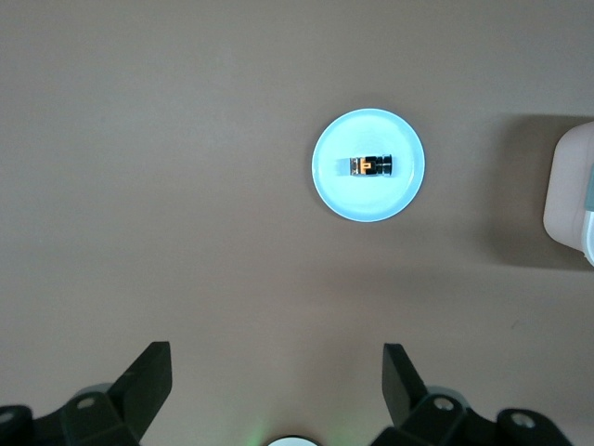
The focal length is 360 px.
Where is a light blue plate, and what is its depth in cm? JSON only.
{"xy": [364, 132], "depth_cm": 59.8}
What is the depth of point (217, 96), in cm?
60.7
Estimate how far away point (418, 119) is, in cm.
59.9
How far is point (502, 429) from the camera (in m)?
0.096
